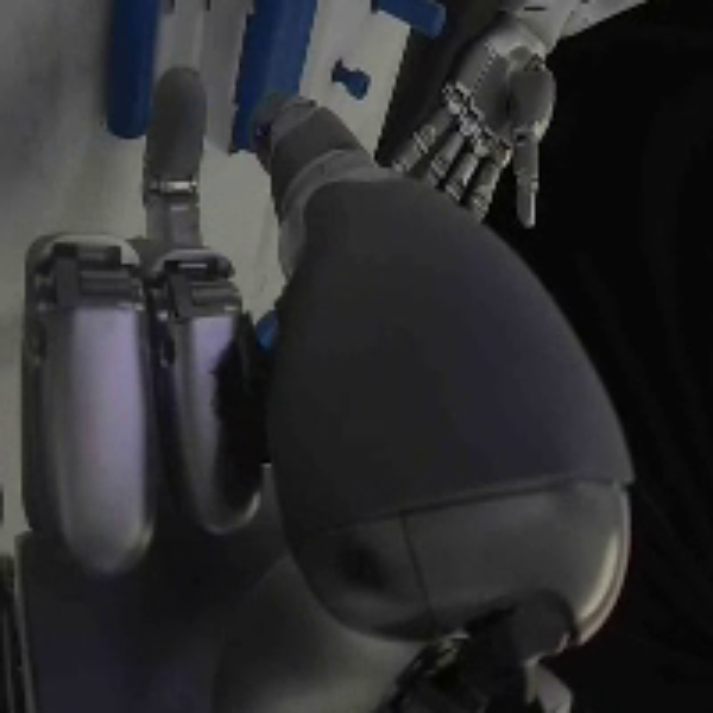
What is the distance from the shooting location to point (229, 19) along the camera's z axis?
0.145 meters

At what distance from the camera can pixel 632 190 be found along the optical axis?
738 mm

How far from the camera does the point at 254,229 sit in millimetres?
267

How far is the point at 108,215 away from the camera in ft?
0.516

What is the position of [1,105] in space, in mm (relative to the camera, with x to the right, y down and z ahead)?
(-94, -49, 96)

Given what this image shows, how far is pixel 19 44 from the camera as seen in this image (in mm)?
92

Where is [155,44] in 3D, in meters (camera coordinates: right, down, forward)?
(-0.058, -0.071, 0.118)

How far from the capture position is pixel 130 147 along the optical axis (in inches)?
5.92

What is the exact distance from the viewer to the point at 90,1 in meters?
0.104

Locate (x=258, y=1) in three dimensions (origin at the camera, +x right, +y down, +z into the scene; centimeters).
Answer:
(-3.2, -9.9, 14.6)

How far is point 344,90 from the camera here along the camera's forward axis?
0.277 metres

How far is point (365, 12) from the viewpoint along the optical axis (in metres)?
0.253
